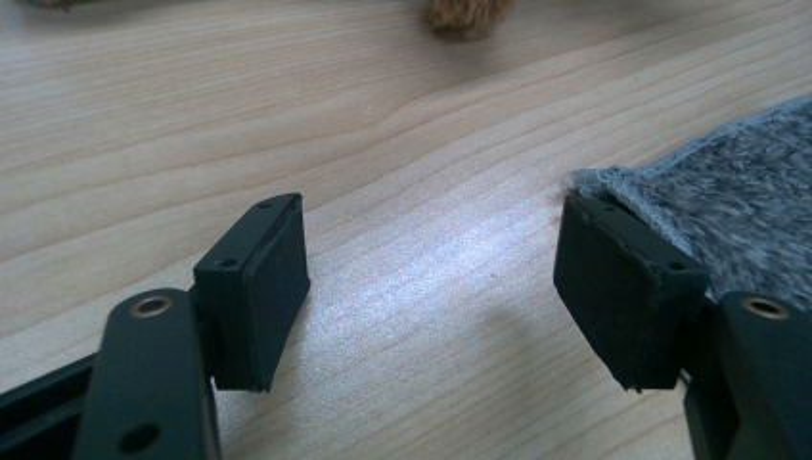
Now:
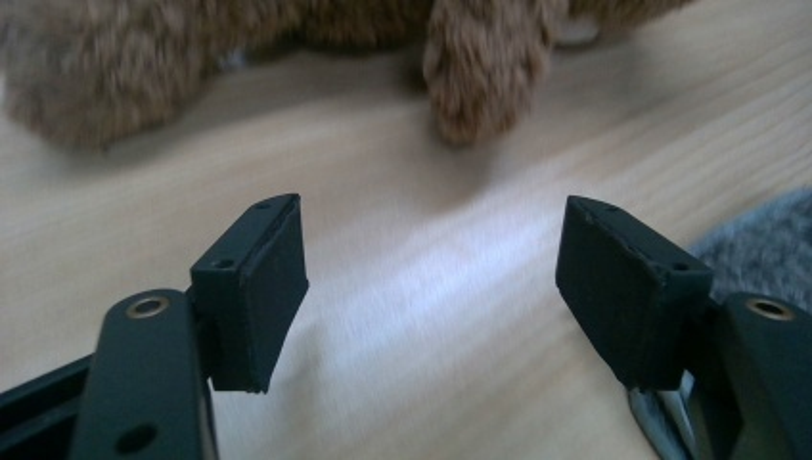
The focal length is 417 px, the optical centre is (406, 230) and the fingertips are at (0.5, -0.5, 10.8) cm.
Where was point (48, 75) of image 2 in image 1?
out of view
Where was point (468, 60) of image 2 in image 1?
out of view
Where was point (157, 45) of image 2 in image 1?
out of view
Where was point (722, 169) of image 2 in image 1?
[726, 84]
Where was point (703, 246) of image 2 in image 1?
[704, 141]
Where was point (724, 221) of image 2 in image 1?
[727, 125]
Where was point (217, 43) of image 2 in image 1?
out of view
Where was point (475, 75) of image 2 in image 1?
out of view
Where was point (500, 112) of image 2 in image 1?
[489, 3]
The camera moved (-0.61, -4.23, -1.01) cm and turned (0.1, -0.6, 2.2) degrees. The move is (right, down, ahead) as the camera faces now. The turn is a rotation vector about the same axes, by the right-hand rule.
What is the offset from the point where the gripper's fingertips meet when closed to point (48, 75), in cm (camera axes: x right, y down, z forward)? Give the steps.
In image 1: out of view, so can't triangulate
Estimated depth ≈ 12.9 cm
Right of the camera = (x − centre x) × depth ÷ focal length = (48 − 406) × 12.9 ÷ 417 = -11.1 cm
Down from the camera = (y − centre y) × depth ÷ focal length = (75 − 230) × 12.9 ÷ 417 = -4.8 cm
From the fingertips = (right, down, depth) − fingertips = (-11.1, -4.8, 12.9) − (0.5, -0.5, 10.8) = (-11.6, -4.3, 2.1) cm
Would closing now pinch that exact spot? no
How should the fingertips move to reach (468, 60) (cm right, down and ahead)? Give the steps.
In image 1: out of view, so can't triangulate
Estimated depth ≈ 15.3 cm
Right of the camera = (x − centre x) × depth ÷ focal length = (468 − 406) × 15.3 ÷ 417 = 2.3 cm
Down from the camera = (y − centre y) × depth ÷ focal length = (60 − 230) × 15.3 ÷ 417 = -6.2 cm
From the fingertips = (right, down, depth) − fingertips = (2.3, -6.2, 15.3) − (0.5, -0.5, 10.8) = (1.8, -5.7, 4.5) cm
Would closing now pinch that exact spot? no
